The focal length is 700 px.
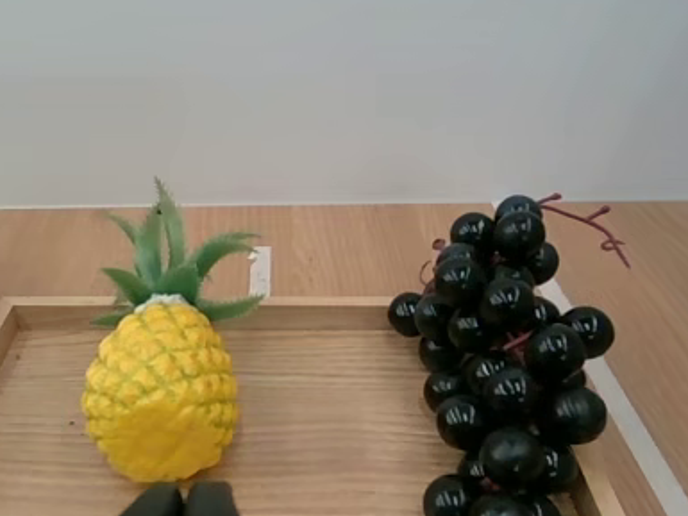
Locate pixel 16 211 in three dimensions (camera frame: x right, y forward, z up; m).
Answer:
(-0.229, 0.467, 0.033)

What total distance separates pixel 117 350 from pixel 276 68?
0.820ft

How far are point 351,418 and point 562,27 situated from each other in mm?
282

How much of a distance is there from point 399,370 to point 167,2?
256 millimetres

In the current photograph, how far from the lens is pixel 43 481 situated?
10.02 inches

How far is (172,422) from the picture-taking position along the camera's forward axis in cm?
22.8

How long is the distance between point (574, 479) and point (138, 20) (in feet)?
1.127

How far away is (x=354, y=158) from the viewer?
47.5 centimetres

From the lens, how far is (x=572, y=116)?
473mm

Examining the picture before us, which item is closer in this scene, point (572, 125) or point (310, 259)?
point (310, 259)

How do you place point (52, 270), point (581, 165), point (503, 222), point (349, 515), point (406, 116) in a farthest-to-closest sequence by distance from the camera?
point (581, 165) > point (406, 116) > point (52, 270) > point (503, 222) > point (349, 515)

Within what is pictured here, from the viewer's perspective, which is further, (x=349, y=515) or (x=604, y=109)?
(x=604, y=109)

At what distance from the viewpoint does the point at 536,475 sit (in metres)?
0.233

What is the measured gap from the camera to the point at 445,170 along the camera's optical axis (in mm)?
486

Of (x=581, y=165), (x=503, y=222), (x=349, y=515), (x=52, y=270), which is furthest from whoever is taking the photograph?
(x=581, y=165)

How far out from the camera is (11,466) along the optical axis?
0.260 metres

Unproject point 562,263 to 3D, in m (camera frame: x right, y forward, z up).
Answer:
(0.129, 0.431, -0.004)

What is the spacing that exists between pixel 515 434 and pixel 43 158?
0.361 metres

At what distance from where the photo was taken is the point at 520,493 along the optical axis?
0.234m

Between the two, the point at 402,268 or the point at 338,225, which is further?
the point at 338,225

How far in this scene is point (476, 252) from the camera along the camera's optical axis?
12.01 inches

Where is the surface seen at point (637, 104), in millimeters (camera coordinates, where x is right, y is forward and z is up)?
(185, 473, 96)

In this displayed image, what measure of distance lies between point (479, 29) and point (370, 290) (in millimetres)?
172
